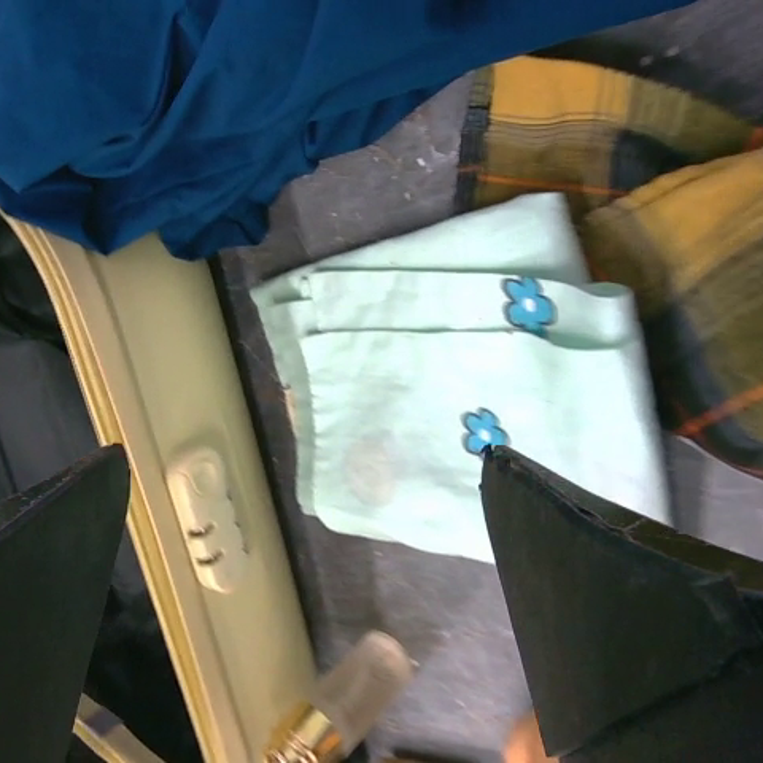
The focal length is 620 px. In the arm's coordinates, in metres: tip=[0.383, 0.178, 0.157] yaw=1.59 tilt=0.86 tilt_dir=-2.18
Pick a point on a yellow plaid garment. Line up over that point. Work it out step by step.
Yellow plaid garment: at (697, 210)
Spot straight below the gripper: (531, 327)
Error right in the image ≈ 0.047 m
Error up in the image ≈ 0.049 m
Image right, in the arm's axes = (cos(yaw), sin(yaw)) = (cos(1.59), sin(1.59)) = (-0.019, 1.000)
Image up, in the arm's axes = (-sin(yaw), cos(yaw)) = (-1.000, -0.019)
Move = error right × image right + error up × image up = 0.047 × (-0.019, 1.000) + 0.049 × (-1.000, -0.019) = (-0.050, 0.046) m
Goal = tip + move = (0.383, 0.178) + (-0.050, 0.046) = (0.333, 0.224) m
Length of the move = √((-0.050)² + 0.046²) = 0.068 m
Lined up already (within 0.02 m)? 0.068 ≥ 0.02, so no
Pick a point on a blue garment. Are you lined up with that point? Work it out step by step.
Blue garment: at (127, 120)
Spot straight below the gripper: (531, 327)
Error right in the image ≈ -0.124 m
Error up in the image ≈ 0.071 m
Image right, in the arm's axes = (cos(yaw), sin(yaw)) = (cos(1.59), sin(1.59)) = (-0.019, 1.000)
Image up, in the arm's axes = (-sin(yaw), cos(yaw)) = (-1.000, -0.019)
Move = error right × image right + error up × image up = -0.124 × (-0.019, 1.000) + 0.071 × (-1.000, -0.019) = (-0.069, -0.125) m
Goal = tip + move = (0.383, 0.178) + (-0.069, -0.125) = (0.314, 0.053) m
Length of the move = √((-0.069)² + (-0.125)²) = 0.143 m
Lined up (within 0.02 m)? 0.143 ≥ 0.02, so no
